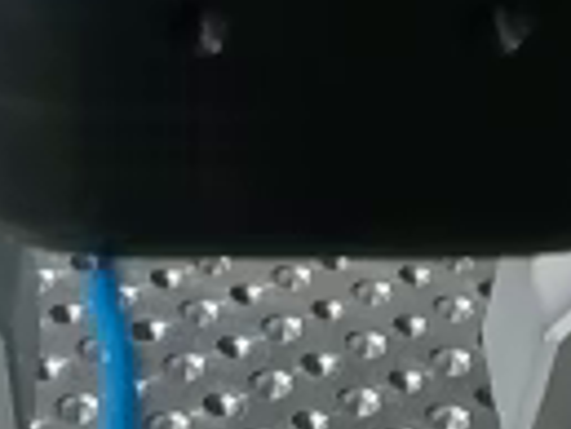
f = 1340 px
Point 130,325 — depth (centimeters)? 31.2 centimeters
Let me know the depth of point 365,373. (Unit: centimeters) 31.0 centimeters
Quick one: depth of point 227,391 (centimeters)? 29.9 centimeters
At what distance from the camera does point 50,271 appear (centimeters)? 32.3 centimeters
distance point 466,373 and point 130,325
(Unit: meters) 0.079 meters
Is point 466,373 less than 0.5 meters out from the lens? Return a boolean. true
